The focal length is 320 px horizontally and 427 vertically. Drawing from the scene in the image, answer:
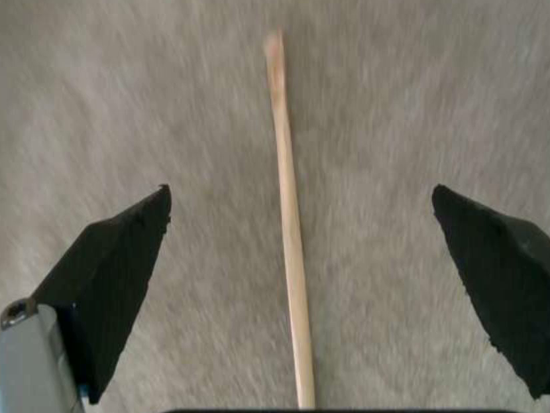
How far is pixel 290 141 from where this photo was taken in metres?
0.234

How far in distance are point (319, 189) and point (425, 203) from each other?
68 mm

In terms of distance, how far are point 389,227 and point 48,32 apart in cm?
45.9

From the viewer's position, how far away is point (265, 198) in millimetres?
245

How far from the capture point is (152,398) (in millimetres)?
313

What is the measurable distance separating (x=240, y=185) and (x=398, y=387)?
15.4 centimetres

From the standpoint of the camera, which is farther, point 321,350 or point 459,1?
point 321,350

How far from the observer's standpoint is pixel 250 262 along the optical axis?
0.831ft

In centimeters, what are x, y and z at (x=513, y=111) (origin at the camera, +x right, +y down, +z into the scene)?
(12.8, -3.8, 16.9)

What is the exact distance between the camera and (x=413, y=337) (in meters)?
0.194

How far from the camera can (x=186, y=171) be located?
287mm

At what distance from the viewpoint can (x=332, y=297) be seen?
0.720 feet

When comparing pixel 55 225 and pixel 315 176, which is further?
pixel 55 225

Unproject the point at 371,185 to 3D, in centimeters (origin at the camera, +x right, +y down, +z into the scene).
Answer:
(6.2, -1.0, 20.6)

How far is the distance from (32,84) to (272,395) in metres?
0.443

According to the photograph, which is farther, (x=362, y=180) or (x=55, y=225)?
(x=55, y=225)

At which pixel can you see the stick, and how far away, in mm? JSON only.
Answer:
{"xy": [289, 227], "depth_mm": 230}

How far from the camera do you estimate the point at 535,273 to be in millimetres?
77
